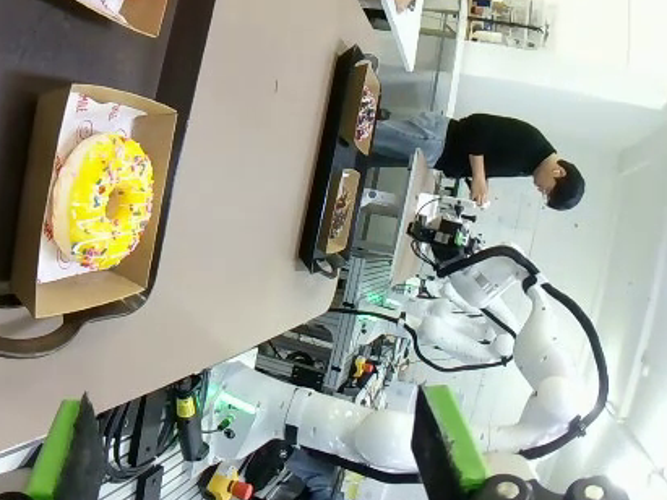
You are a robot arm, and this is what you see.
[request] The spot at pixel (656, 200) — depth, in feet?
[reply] about 13.4 feet
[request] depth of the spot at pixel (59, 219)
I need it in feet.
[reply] about 1.1 feet
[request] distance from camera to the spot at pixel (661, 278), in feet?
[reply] about 12.3 feet
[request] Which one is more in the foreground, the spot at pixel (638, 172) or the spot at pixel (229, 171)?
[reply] the spot at pixel (229, 171)
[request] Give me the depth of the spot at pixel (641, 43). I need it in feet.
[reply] about 13.6 feet
